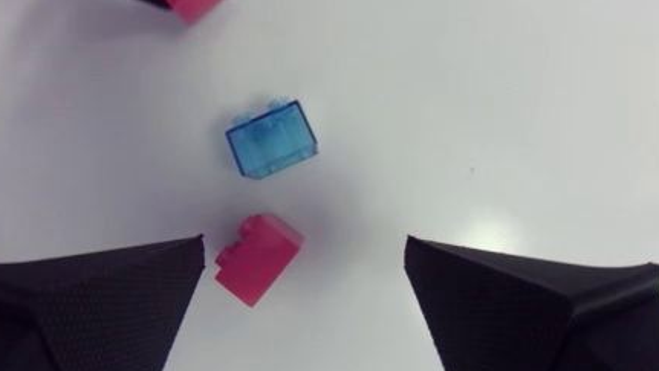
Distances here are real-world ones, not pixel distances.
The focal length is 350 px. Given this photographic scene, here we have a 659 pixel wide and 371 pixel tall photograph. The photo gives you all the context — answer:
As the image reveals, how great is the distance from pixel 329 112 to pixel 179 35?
0.300ft

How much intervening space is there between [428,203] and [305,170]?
6.1 centimetres

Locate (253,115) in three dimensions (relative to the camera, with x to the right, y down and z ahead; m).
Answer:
(-0.036, -0.033, 0.161)

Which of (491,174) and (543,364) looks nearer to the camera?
(543,364)

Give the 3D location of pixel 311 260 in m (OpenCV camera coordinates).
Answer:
(-0.008, 0.035, 0.160)

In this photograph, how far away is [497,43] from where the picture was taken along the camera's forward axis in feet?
0.542

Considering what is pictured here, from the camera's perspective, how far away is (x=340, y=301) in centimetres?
16.0

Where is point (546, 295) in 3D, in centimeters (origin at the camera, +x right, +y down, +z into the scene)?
(3.6, 1.9, 4.8)

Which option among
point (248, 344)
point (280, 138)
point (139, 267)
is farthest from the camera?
point (248, 344)

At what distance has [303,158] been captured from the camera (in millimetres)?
157

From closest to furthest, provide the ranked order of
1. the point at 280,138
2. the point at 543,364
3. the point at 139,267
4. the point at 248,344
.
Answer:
the point at 543,364
the point at 139,267
the point at 280,138
the point at 248,344

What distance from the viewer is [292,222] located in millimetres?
160

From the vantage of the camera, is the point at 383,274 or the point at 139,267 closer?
the point at 139,267

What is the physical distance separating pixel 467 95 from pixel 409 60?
3.5cm

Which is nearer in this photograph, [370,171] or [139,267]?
[139,267]

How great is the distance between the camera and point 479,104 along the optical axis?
6.45 inches

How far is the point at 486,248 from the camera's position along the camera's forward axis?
16.2 centimetres

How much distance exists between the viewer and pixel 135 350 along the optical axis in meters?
0.063

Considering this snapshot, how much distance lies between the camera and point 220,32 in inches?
6.36

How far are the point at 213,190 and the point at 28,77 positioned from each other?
0.161 m

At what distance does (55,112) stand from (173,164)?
0.304ft

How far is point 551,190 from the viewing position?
16.4 cm

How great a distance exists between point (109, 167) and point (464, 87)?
0.191m
